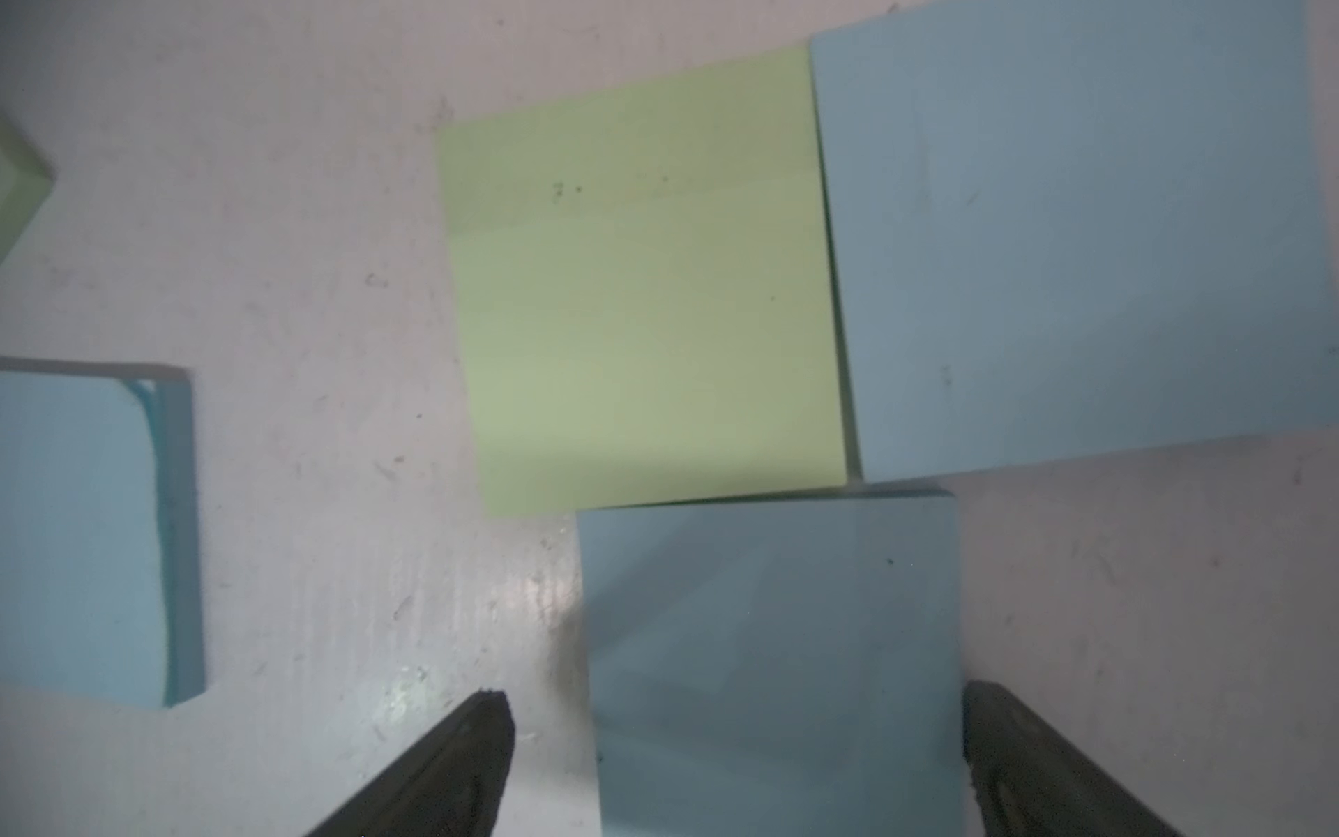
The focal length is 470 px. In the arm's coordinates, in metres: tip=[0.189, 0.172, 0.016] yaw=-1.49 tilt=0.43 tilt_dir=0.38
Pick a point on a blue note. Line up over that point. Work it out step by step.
Blue note: pixel (775, 616)
Where the gripper would land: (716, 702)
Error right in the picture ≈ 0.011 m
Error up in the picture ≈ 0.018 m
Picture right, in the arm's axes = (cos(yaw), sin(yaw)) = (cos(-1.49), sin(-1.49)) = (0.081, -0.997)
Picture up, in the arm's axes = (-sin(yaw), cos(yaw)) = (0.997, 0.081)
Move = error right × picture right + error up × picture up = 0.011 × (0.081, -0.997) + 0.018 × (0.997, 0.081) = (0.019, -0.010) m
New position = tip + move = (0.189, 0.172) + (0.019, -0.010) = (0.208, 0.162) m
Distance to move = √(0.019² + (-0.010)²) = 0.021 m
Lined up to begin with (within 0.02 m)? 0.021 ≥ 0.02, so no
